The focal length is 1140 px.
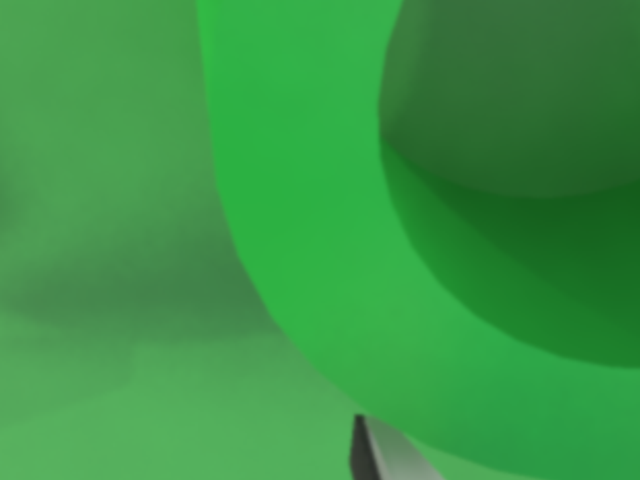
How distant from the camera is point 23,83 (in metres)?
0.175

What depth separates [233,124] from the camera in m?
0.131

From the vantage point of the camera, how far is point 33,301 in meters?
0.195

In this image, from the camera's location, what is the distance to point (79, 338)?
20.0cm

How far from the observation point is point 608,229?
18.7 cm

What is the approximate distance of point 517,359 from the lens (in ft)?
0.500

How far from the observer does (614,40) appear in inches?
7.29

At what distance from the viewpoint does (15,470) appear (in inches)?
8.36
